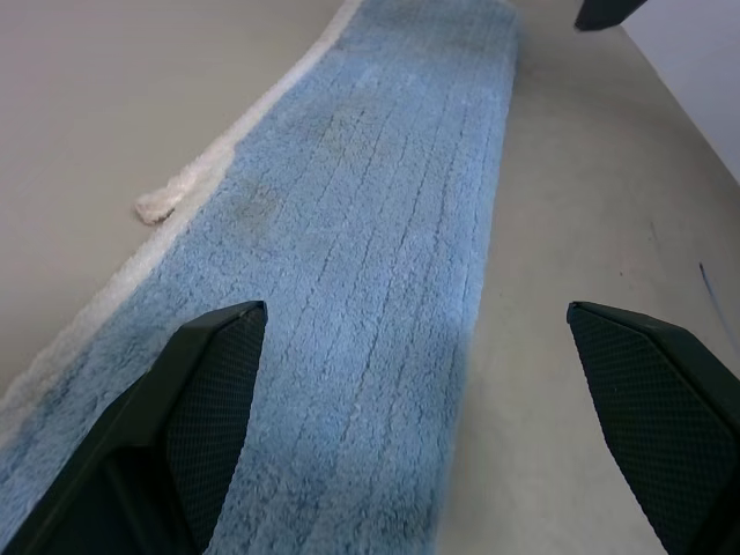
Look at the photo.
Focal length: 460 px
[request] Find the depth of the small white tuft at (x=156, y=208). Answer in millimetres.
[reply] About 148 millimeters.
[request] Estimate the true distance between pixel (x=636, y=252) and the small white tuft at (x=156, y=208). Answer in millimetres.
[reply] About 177 millimeters.
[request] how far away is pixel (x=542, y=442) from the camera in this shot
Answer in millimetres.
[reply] About 122 millimeters.
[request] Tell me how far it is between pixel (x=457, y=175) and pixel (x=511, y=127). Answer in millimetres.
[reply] About 52 millimeters.
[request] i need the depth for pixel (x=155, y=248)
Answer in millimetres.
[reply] About 139 millimeters.
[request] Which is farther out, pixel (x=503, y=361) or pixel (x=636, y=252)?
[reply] Pixel (x=636, y=252).
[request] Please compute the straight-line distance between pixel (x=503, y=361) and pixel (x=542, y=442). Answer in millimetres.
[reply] About 25 millimeters.
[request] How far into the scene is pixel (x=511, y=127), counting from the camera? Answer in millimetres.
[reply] About 213 millimeters.
